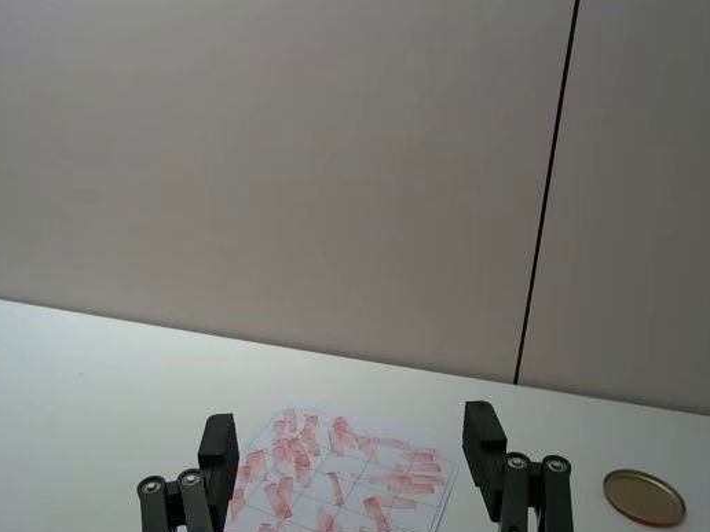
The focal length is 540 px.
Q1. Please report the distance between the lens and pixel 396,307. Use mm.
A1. 669 mm from the camera.

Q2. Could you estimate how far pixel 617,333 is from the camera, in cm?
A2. That's 61.0 cm.

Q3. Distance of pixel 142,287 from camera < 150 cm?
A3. yes

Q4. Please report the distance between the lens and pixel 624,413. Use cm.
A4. 61.1 cm.

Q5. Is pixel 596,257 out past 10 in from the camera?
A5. yes

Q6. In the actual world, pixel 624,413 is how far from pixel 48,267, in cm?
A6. Just about 80.1 cm.

